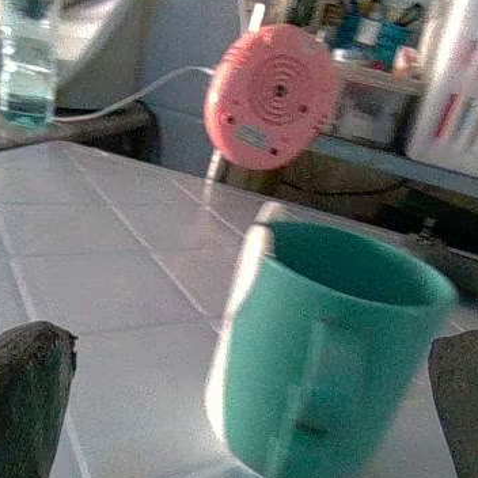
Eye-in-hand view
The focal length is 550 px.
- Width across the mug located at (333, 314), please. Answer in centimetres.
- Around 7.2 centimetres
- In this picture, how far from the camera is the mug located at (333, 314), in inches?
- Around 6.9 inches
